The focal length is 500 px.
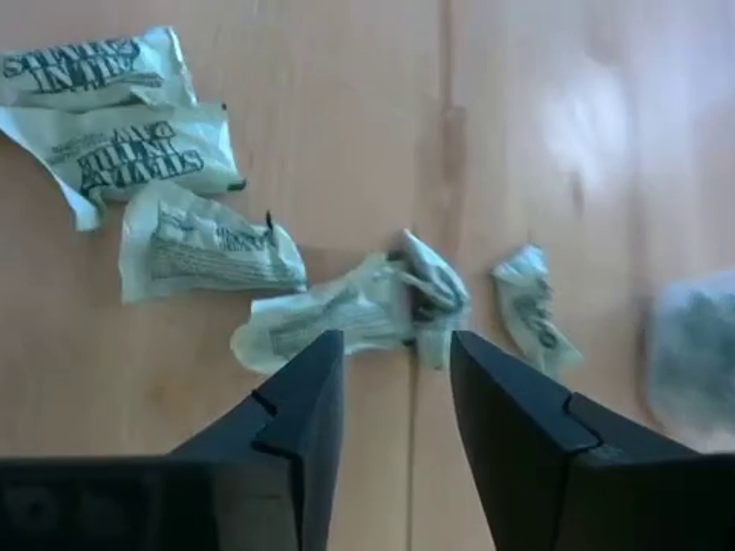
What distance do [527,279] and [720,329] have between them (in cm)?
9.5

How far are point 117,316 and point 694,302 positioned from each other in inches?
9.20

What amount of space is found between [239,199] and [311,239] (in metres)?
0.03

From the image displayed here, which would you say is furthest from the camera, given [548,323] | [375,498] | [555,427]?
[548,323]

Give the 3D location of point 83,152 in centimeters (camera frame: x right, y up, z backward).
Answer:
(-7.2, 3.1, -12.4)

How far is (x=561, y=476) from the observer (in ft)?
0.20

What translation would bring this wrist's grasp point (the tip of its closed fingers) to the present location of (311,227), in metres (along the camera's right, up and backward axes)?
(-0.027, 0.034, -0.049)

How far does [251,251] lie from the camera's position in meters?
0.14

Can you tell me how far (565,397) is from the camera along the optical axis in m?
0.07

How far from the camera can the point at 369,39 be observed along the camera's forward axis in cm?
18.0

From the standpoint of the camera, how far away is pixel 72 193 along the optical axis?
0.391ft

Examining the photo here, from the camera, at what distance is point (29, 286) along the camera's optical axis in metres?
0.12

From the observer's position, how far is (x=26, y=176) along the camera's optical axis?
0.12 m

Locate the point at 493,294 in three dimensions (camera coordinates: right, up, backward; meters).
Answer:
(0.047, -0.007, -0.188)

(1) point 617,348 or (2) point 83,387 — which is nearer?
(2) point 83,387

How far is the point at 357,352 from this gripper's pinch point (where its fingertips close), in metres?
0.05

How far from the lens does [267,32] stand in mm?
161

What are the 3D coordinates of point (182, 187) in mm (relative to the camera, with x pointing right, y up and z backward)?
(-50, 24, -133)

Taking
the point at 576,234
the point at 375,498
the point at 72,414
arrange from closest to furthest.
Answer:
the point at 72,414
the point at 375,498
the point at 576,234

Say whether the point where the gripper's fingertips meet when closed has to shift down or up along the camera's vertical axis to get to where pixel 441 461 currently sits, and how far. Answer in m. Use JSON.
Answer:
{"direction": "down", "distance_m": 0.044}

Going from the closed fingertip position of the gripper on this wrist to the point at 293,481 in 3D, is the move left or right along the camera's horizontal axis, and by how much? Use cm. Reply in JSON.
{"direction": "left", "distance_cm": 1.8}

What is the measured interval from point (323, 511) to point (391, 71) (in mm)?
152

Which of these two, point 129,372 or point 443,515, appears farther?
point 443,515

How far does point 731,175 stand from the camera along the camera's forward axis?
28.0cm

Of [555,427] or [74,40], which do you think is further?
[74,40]

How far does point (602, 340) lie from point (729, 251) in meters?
0.12

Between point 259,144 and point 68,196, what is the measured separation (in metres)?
0.06
